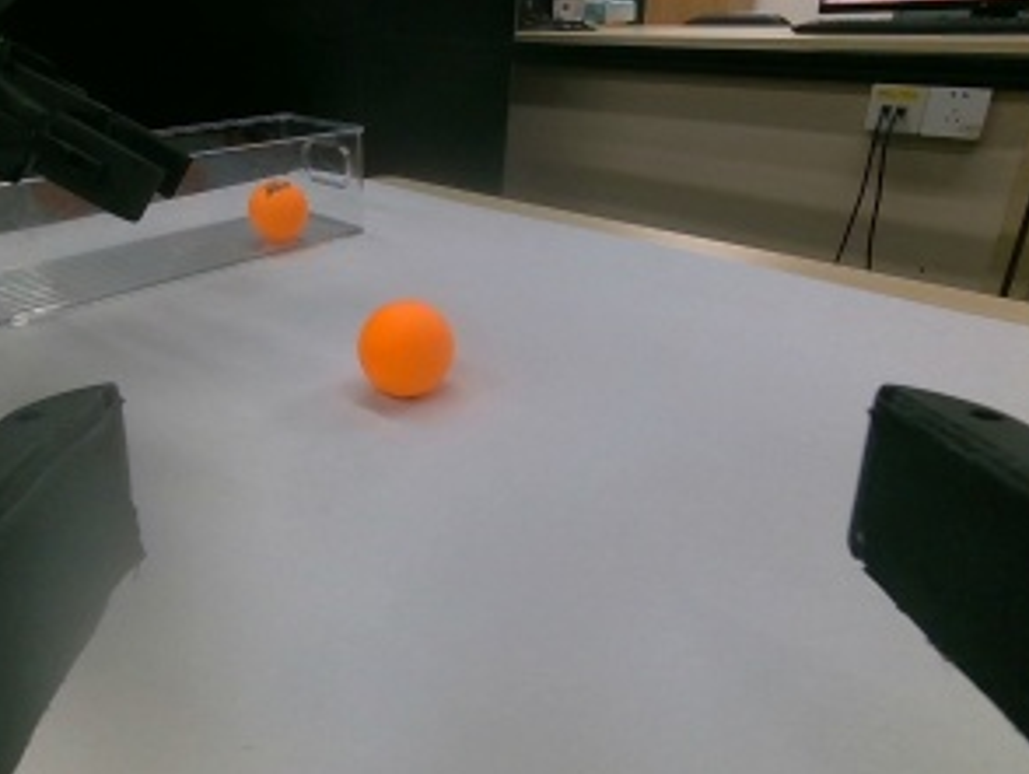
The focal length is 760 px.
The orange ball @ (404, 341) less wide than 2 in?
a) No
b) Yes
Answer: b) Yes
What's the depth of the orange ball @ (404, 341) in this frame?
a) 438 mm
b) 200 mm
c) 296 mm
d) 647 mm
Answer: c) 296 mm
